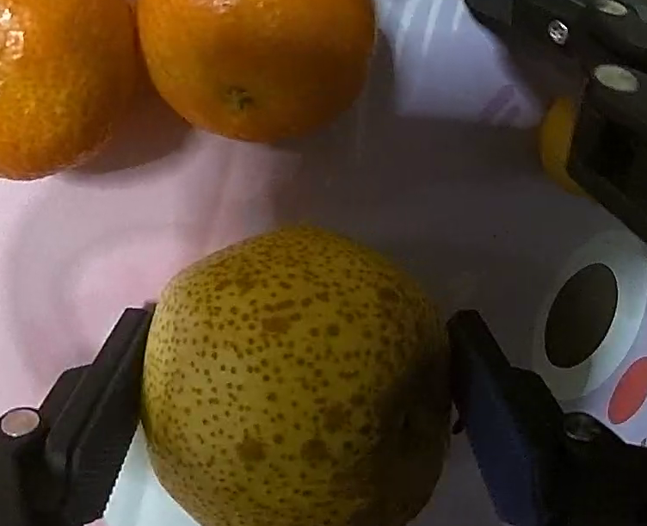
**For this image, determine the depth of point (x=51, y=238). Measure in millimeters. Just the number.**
111

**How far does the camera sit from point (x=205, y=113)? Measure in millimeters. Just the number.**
92

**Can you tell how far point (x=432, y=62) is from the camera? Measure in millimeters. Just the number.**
131

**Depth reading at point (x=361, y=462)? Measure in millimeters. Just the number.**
83

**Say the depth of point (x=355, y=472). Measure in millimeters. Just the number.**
83

